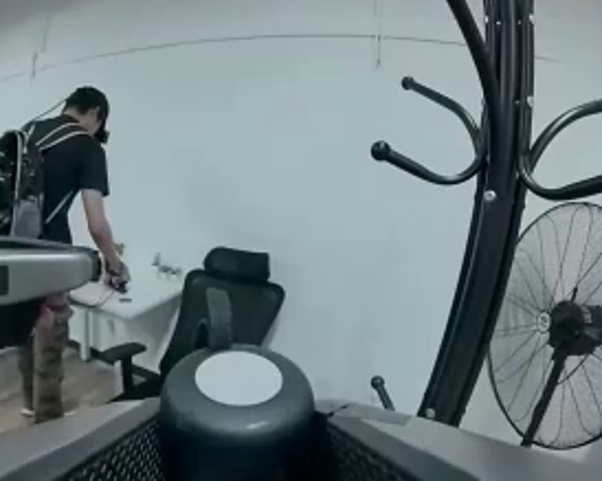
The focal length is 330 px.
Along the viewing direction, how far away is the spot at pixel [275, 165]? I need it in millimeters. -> Around 1626mm.
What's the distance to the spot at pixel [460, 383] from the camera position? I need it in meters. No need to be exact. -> Around 0.35m.
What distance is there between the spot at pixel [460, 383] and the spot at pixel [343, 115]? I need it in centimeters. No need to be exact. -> Around 142cm.
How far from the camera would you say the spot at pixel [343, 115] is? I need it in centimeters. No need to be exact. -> Around 154cm.
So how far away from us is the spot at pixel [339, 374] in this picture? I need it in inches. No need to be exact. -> Around 66in.
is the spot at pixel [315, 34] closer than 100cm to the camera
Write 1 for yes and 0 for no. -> 0
